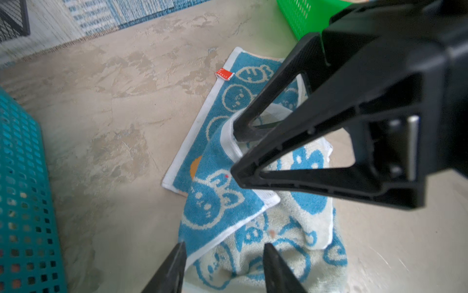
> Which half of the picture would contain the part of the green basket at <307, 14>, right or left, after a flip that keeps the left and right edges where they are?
Right.
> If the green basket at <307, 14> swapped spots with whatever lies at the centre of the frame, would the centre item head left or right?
Right.
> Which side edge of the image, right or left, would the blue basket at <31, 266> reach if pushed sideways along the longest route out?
Right.
